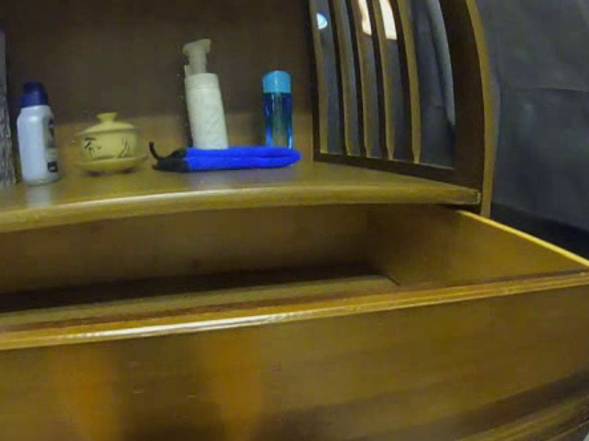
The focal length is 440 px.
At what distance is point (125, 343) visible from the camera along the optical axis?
105 mm

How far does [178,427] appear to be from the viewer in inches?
4.51

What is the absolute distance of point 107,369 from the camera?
0.104 metres

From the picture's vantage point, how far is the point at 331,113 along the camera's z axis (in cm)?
60.3

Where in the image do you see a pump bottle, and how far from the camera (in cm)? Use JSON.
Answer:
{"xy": [202, 96], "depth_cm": 50.3}

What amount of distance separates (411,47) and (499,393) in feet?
1.254

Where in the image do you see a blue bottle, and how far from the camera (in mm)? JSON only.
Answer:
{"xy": [277, 110], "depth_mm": 535}

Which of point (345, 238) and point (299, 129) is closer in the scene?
point (345, 238)

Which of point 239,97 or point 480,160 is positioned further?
point 239,97

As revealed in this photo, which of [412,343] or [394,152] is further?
[394,152]

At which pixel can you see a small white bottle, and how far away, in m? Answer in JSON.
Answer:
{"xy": [37, 136], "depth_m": 0.398}

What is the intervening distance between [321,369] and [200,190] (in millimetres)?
182

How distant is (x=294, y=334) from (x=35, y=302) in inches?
13.69

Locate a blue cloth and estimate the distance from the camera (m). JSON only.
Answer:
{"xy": [228, 158], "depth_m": 0.443}

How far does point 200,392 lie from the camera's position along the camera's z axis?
115mm

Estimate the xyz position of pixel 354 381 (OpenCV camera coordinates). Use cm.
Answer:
(2.1, 5.8, 13.3)

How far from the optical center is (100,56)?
52.6 cm

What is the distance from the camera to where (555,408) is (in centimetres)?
18.4

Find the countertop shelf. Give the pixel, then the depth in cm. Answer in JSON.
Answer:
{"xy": [149, 195], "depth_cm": 26.3}

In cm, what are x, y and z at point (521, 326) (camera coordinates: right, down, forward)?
(9.5, 4.1, 15.6)

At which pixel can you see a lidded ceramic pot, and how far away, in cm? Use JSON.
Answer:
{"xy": [108, 144], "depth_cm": 44.0}

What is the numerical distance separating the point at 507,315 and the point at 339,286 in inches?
10.99

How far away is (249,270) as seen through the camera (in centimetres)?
46.1
